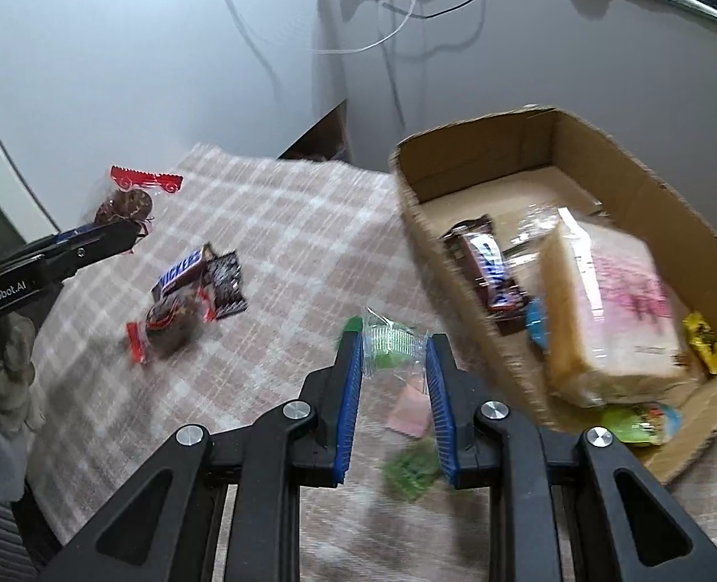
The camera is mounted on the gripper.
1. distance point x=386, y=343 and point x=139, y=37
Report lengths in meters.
about 0.459 meters
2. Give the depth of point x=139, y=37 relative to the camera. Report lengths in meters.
about 0.284 meters
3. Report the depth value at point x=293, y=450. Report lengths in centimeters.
about 7.3 centimeters
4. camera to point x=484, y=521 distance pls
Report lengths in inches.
about 5.7 inches
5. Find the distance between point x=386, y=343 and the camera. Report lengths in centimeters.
about 13.3 centimeters
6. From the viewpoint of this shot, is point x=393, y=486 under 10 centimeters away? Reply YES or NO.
NO
